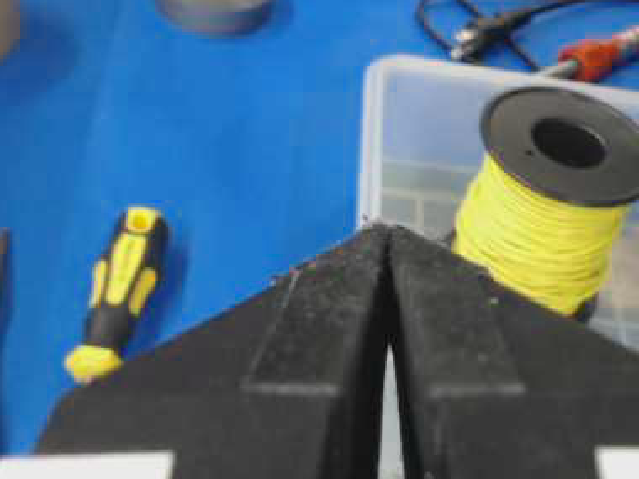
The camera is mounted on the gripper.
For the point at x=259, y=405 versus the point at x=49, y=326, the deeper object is the point at x=49, y=326.
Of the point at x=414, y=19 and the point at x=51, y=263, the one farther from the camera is the point at x=414, y=19.
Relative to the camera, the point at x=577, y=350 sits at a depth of 10.7 cm.
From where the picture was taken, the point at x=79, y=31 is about 60.3 cm away.
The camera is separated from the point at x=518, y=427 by 9.0 cm.
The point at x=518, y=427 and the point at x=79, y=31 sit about 54.9 cm from each other.
